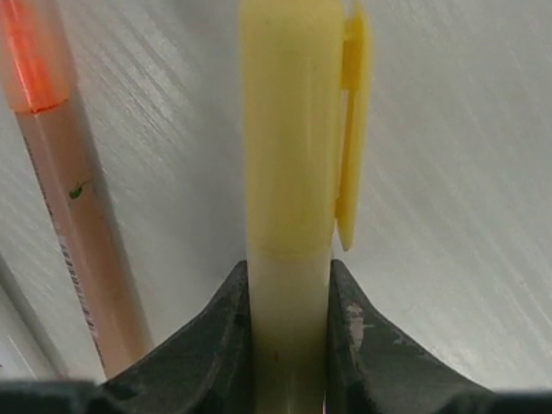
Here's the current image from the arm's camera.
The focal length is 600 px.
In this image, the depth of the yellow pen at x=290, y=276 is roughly 4 inches.
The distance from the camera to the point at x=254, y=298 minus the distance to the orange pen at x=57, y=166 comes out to -1 inch.
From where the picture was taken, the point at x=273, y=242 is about 4 inches away.
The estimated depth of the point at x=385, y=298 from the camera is 6 inches.
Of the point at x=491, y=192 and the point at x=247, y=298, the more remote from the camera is the point at x=491, y=192.
